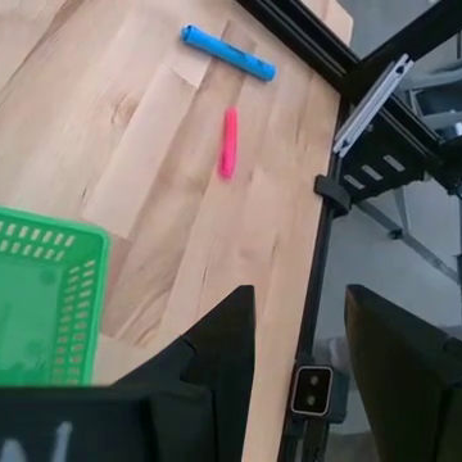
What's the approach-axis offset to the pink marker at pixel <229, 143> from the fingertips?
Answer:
Approximately 13.8 in
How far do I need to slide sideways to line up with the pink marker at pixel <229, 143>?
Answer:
Left: 2.0 in
